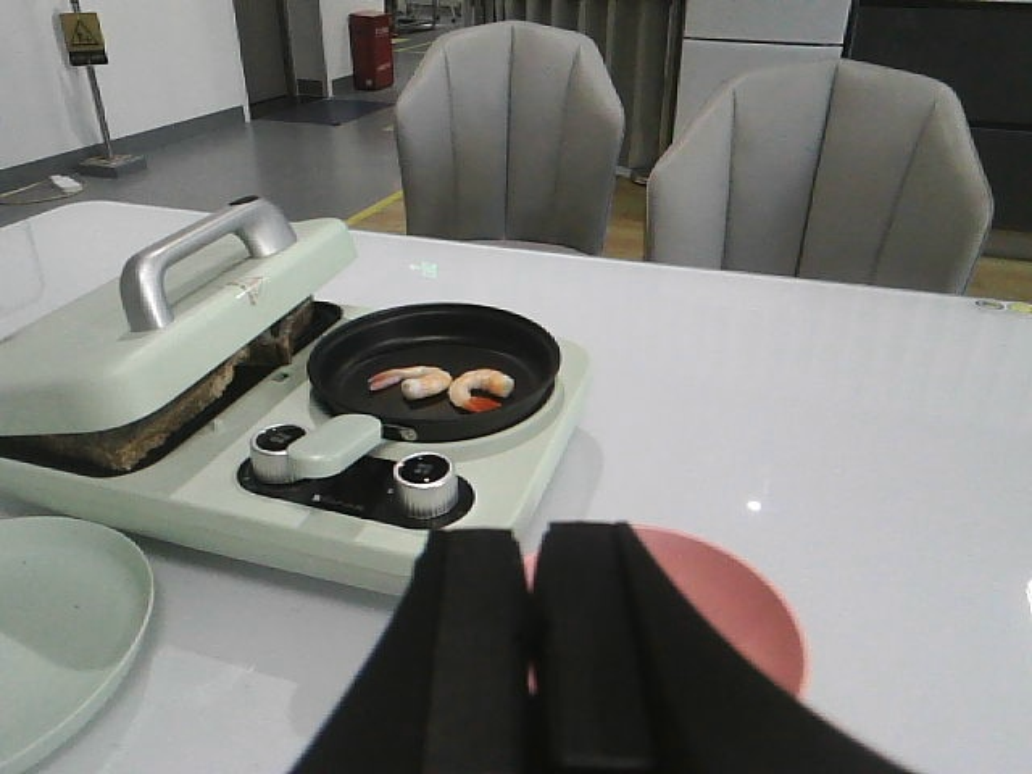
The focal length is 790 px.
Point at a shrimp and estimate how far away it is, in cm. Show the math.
Position in the image: (486, 379)
Opposite edges: (449, 391), (511, 391)
Size in the image = 511 - 449 = 62 px
Actual size ≈ 4.0 cm
Depth = focal length × actual size / size in the image = 790 × 4.0 / 62 = 51.0 cm
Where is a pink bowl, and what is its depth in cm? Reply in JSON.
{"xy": [726, 589], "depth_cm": 36.0}
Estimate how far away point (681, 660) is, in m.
0.079
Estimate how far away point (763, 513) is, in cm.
50.6
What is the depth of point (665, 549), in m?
0.381
